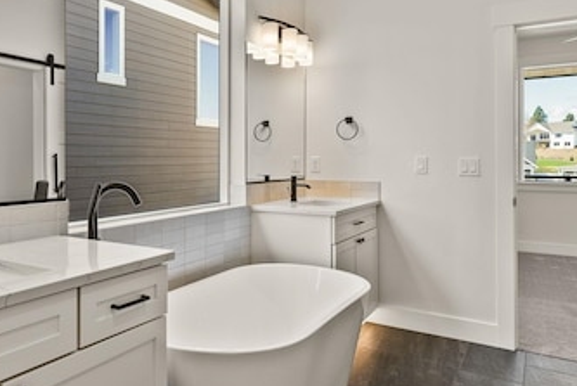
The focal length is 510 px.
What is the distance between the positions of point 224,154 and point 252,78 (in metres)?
0.55

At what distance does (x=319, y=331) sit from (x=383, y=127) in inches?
86.8

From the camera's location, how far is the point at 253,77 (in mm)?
3416

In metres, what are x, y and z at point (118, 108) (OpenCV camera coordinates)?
(-1.12, -0.56, 3.17)

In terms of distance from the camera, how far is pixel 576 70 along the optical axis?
6719 millimetres

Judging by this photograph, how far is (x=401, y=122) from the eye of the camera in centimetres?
385

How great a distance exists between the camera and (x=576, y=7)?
11.1 feet

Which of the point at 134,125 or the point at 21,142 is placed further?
the point at 134,125

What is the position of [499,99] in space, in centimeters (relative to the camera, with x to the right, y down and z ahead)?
(129, -60, 356)

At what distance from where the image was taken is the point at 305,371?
77.7 inches

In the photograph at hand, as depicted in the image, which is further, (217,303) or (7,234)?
(217,303)

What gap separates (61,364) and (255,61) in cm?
262

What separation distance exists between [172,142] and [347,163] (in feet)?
4.42

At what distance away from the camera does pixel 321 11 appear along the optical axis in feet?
13.3

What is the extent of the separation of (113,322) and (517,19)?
3201 mm

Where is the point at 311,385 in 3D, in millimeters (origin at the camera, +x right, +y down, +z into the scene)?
(67, 736, 2051)

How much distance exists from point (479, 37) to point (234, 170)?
182 centimetres

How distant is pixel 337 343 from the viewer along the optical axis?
225 centimetres

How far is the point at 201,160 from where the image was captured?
3596mm

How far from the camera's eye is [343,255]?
331 centimetres

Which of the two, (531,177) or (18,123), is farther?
(531,177)

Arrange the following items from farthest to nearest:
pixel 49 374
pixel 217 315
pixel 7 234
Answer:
pixel 217 315, pixel 7 234, pixel 49 374

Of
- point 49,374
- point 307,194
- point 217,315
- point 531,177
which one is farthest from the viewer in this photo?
point 531,177
